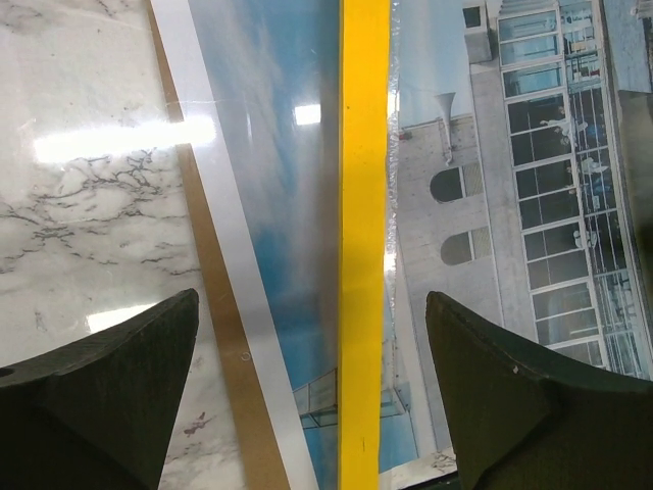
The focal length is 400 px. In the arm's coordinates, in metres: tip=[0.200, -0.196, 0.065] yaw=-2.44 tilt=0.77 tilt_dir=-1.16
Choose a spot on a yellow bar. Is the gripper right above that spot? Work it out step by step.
Yellow bar: pixel (363, 17)
Spot straight below the gripper: (288, 273)
Offset right in the image ≈ 0.029 m
Offset up in the image ≈ 0.112 m
Image right, in the arm's axes = (cos(yaw), sin(yaw)) = (cos(-2.44), sin(-2.44)) = (-0.764, -0.645)
Image up, in the arm's axes = (-sin(yaw), cos(yaw)) = (0.645, -0.764)
Move = offset right × image right + offset up × image up = 0.029 × (-0.764, -0.645) + 0.112 × (0.645, -0.764) = (0.050, -0.104) m
Target = tip + move = (0.200, -0.196) + (0.050, -0.104) = (0.250, -0.300) m
Distance to move = √(0.050² + (-0.104)²) = 0.115 m
Lined up (within 0.02 m)? 0.115 ≥ 0.02, so no
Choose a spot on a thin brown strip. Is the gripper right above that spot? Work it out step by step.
Thin brown strip: pixel (259, 449)
Spot straight below the gripper: (288, 273)
Offset right in the image ≈ -0.017 m
Offset up in the image ≈ -0.096 m
Image right, in the arm's axes = (cos(yaw), sin(yaw)) = (cos(-2.44), sin(-2.44)) = (-0.764, -0.645)
Image up, in the arm's axes = (-sin(yaw), cos(yaw)) = (0.645, -0.764)
Move = offset right × image right + offset up × image up = -0.017 × (-0.764, -0.645) + (-0.096) × (0.645, -0.764) = (-0.049, 0.084) m
Target = tip + move = (0.200, -0.196) + (-0.049, 0.084) = (0.151, -0.112) m
Distance to move = √((-0.049)² + 0.084²) = 0.097 m
Lined up (within 0.02 m)? 0.097 ≥ 0.02, so no
